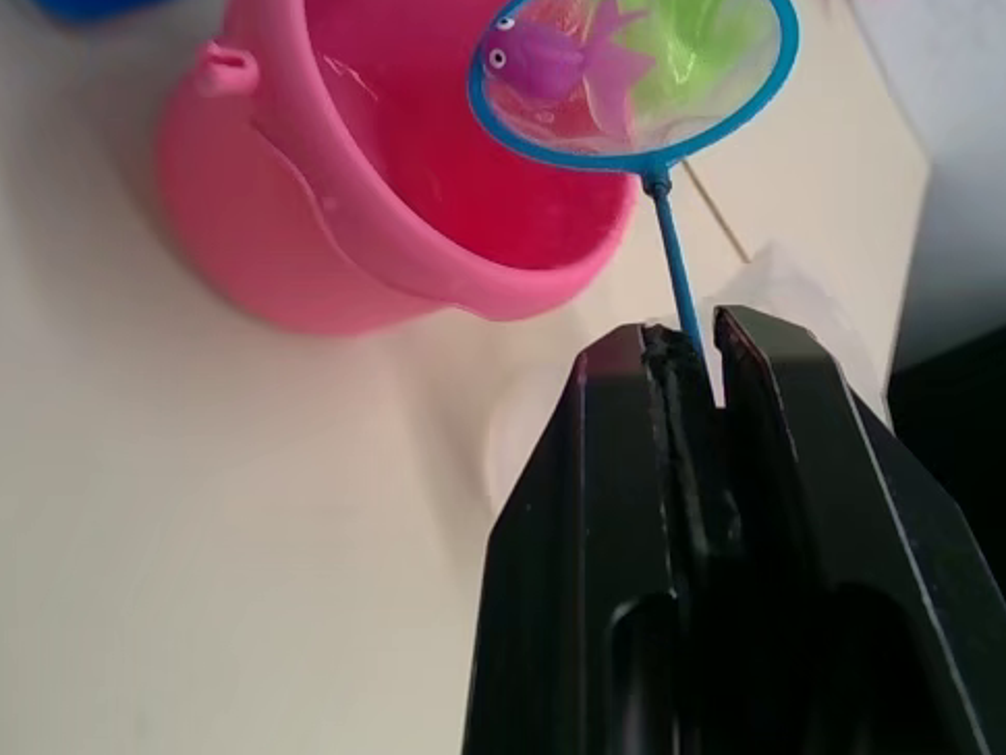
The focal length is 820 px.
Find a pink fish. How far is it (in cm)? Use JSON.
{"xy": [542, 61], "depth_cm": 18.6}
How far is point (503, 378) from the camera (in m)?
0.26
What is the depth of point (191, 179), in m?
0.19
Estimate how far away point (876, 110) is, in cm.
67.1
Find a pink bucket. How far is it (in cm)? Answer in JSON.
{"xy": [339, 193], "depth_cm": 16.0}
